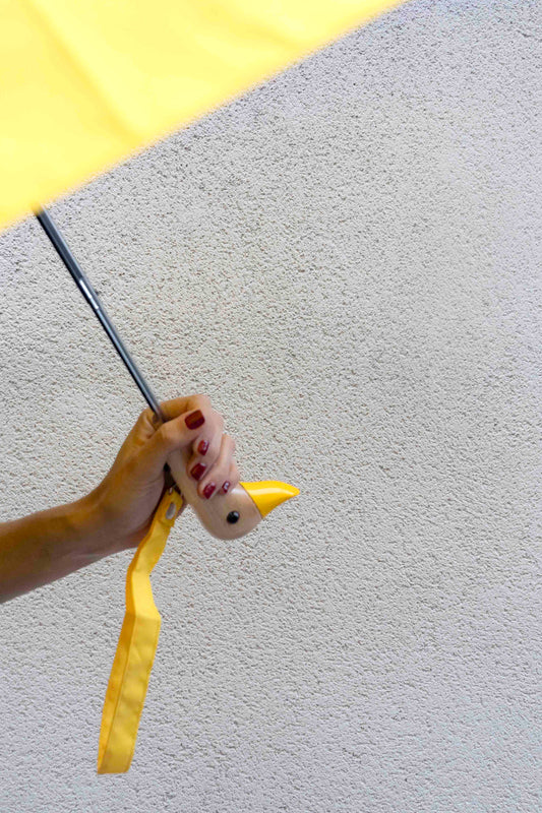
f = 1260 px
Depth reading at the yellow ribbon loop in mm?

~859 mm

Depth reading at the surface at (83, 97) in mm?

~589 mm

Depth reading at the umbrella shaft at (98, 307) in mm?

~846 mm

